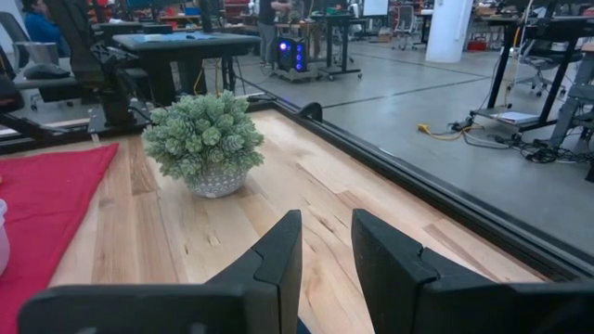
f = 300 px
The span of the potted plant from edge to edge is 12.9cm.
From the viewpoint of this photo, the potted plant is 35.4cm away.
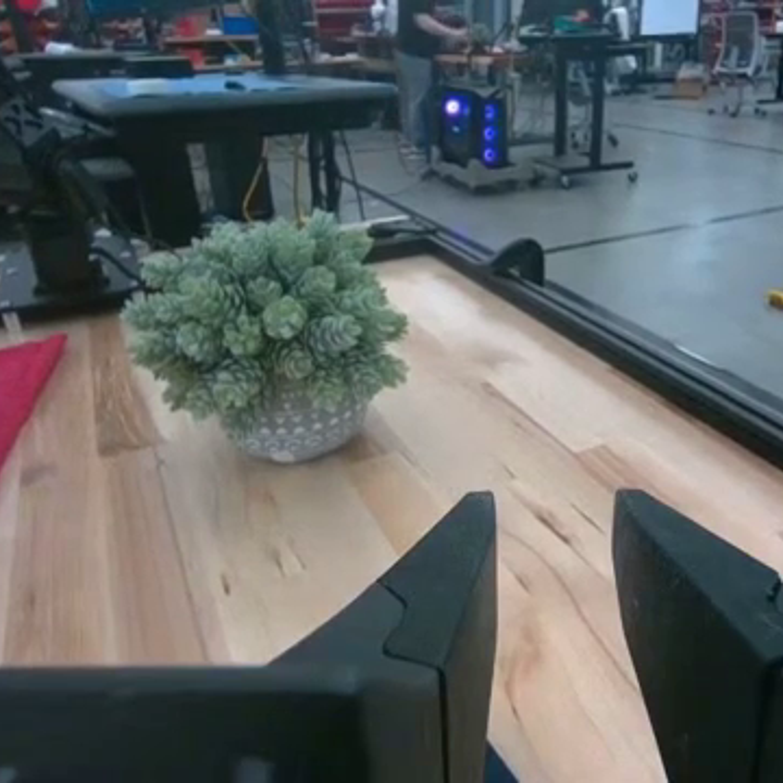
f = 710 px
From the viewpoint of this photo, the potted plant is 35.3cm away.
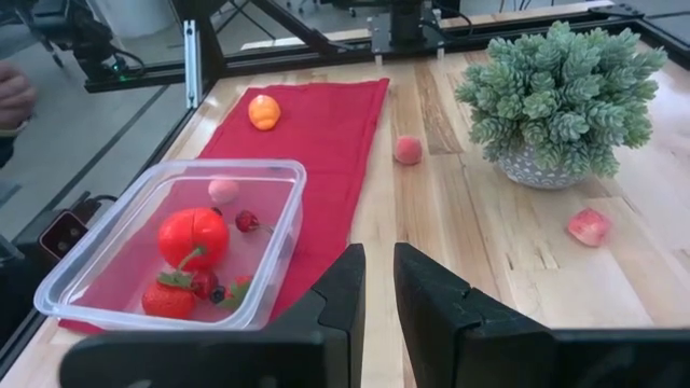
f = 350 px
From the viewpoint of this photo, the potted plant is 26.4cm away.
